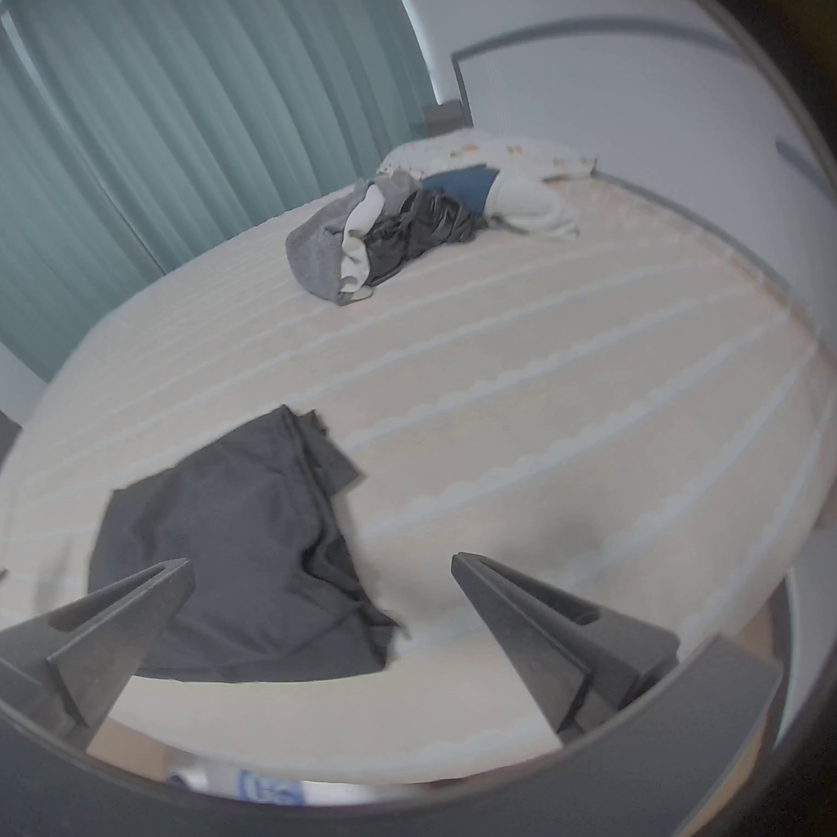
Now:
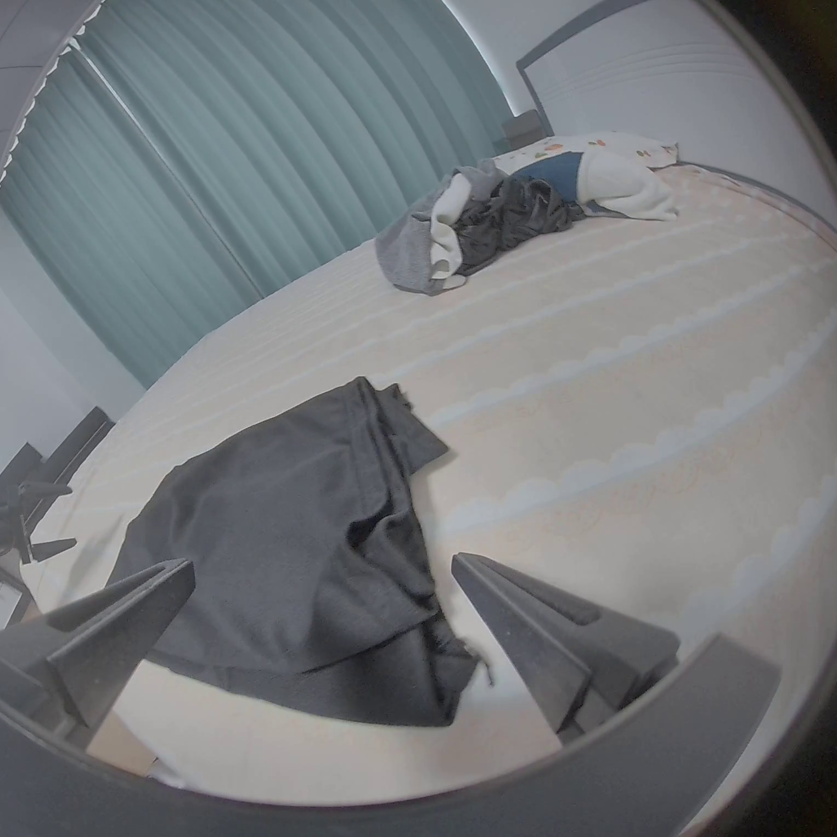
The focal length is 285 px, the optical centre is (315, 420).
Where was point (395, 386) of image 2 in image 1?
[312, 413]
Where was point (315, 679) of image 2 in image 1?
[298, 658]
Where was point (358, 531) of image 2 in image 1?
[305, 556]
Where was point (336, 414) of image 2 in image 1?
[266, 443]
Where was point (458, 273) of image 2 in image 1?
[365, 284]
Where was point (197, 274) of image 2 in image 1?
[91, 250]
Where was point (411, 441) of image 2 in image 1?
[331, 469]
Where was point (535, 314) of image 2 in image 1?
[431, 341]
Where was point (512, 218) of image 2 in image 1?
[420, 230]
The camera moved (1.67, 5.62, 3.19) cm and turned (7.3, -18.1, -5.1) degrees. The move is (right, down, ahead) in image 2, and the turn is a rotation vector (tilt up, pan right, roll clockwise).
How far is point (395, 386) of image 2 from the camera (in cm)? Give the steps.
In image 1: (312, 413)
Lens distortion: small
With the camera's turn undone = (312, 413) rotated by (-7.3, 18.1, 5.1) degrees = (404, 454)
Disparity in y = 454 − 386 = 68 px
Pixels from centre = 454 − 420 = 34 px
Depth = (focal length × move down − pixels from centre × move ahead) / disparity = (285 × 5.62 − 34 × 3.19) / 68 = (1601.7 − 108.46) / 68 = 1493.24 / 68 = 22.0 cm
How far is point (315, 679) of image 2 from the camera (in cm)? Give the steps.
In image 1: (298, 658)
Lens distortion: too large to triangulate
Depth by eye ≈ 9.6 cm
